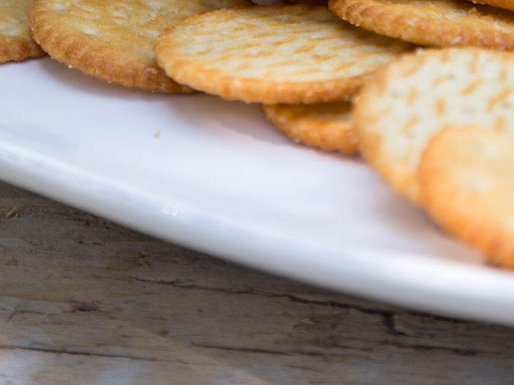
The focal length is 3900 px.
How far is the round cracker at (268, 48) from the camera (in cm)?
76.1
